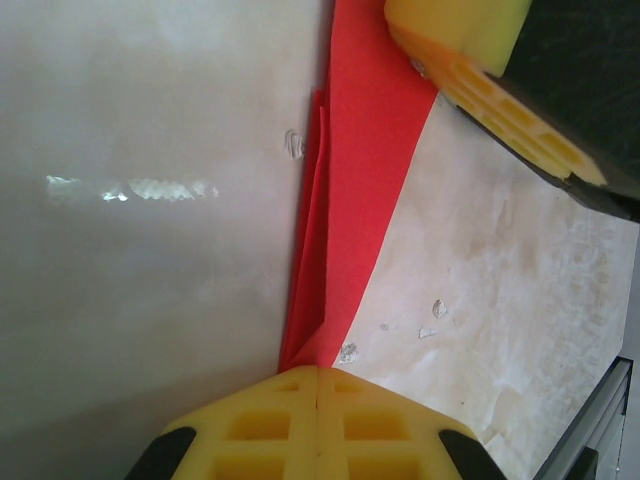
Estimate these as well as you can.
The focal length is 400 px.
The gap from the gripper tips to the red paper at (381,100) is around 3 in.
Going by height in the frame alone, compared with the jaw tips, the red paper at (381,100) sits higher.
